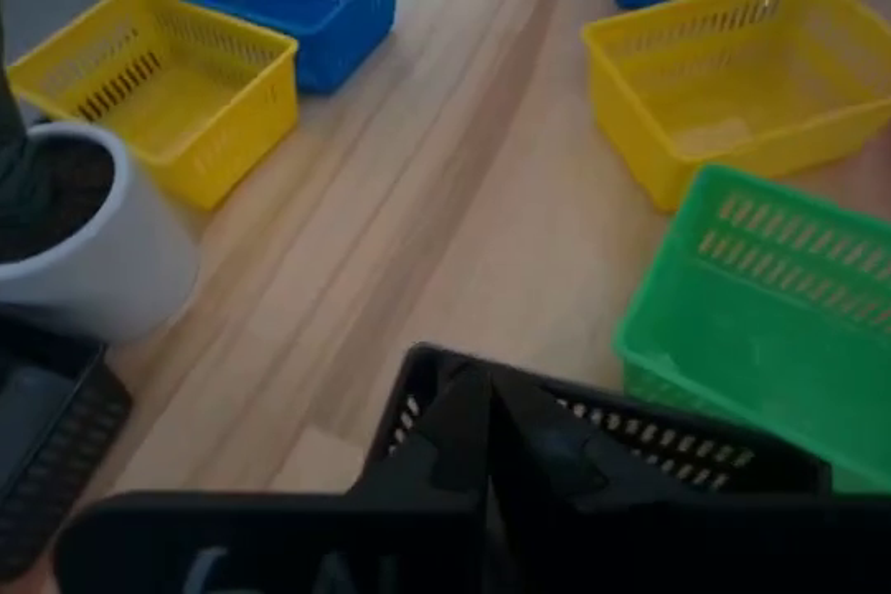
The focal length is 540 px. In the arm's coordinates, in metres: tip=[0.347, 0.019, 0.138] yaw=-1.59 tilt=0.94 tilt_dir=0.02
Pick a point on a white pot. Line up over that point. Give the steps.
White pot: pixel (106, 282)
Spot straight below the gripper: (489, 533)
Offset right in the image ≈ -0.171 m
Offset up in the image ≈ 0.099 m
Image right, in the arm's axes = (cos(yaw), sin(yaw)) = (cos(-1.59), sin(-1.59)) = (-0.019, -1.000)
Image up, in the arm's axes = (-sin(yaw), cos(yaw)) = (1.000, -0.019)
Move = offset right × image right + offset up × image up = -0.171 × (-0.019, -1.000) + 0.099 × (1.000, -0.019) = (0.102, 0.169) m
New position = tip + move = (0.347, 0.019) + (0.102, 0.169) = (0.449, 0.188) m
Length of the move = √(0.102² + 0.169²) = 0.197 m
Lined up before moving (within 0.02 m)? 0.197 ≥ 0.02, so no
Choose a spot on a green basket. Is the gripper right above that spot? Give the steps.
Green basket: pixel (796, 332)
Spot straight below the gripper: (489, 533)
Offset right in the image ≈ 0.160 m
Offset up in the image ≈ 0.092 m
Image right, in the arm's axes = (cos(yaw), sin(yaw)) = (cos(-1.59), sin(-1.59)) = (-0.019, -1.000)
Image up, in the arm's axes = (-sin(yaw), cos(yaw)) = (1.000, -0.019)
Move = offset right × image right + offset up × image up = 0.160 × (-0.019, -1.000) + 0.092 × (1.000, -0.019) = (0.089, -0.162) m
New position = tip + move = (0.347, 0.019) + (0.089, -0.162) = (0.436, -0.143) m
Length of the move = √(0.089² + (-0.162)²) = 0.185 m
Lined up (within 0.02 m)? 0.185 ≥ 0.02, so no
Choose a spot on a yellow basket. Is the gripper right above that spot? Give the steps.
Yellow basket: pixel (162, 71)
Spot straight below the gripper: (489, 533)
Offset right in the image ≈ -0.223 m
Offset up in the image ≈ 0.312 m
Image right, in the arm's axes = (cos(yaw), sin(yaw)) = (cos(-1.59), sin(-1.59)) = (-0.019, -1.000)
Image up, in the arm's axes = (-sin(yaw), cos(yaw)) = (1.000, -0.019)
Move = offset right × image right + offset up × image up = -0.223 × (-0.019, -1.000) + 0.312 × (1.000, -0.019) = (0.316, 0.217) m
New position = tip + move = (0.347, 0.019) + (0.316, 0.217) = (0.663, 0.236) m
Length of the move = √(0.316² + 0.217²) = 0.383 m
Lined up (within 0.02 m)? 0.383 ≥ 0.02, so no
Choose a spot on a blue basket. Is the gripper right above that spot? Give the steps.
Blue basket: pixel (340, 27)
Spot straight below the gripper: (489, 533)
Offset right in the image ≈ -0.081 m
Offset up in the image ≈ 0.291 m
Image right, in the arm's axes = (cos(yaw), sin(yaw)) = (cos(-1.59), sin(-1.59)) = (-0.019, -1.000)
Image up, in the arm's axes = (-sin(yaw), cos(yaw)) = (1.000, -0.019)
Move = offset right × image right + offset up × image up = -0.081 × (-0.019, -1.000) + 0.291 × (1.000, -0.019) = (0.293, 0.075) m
New position = tip + move = (0.347, 0.019) + (0.293, 0.075) = (0.640, 0.094) m
Length of the move = √(0.293² + 0.075²) = 0.302 m
Lined up (within 0.02 m)? 0.302 ≥ 0.02, so no
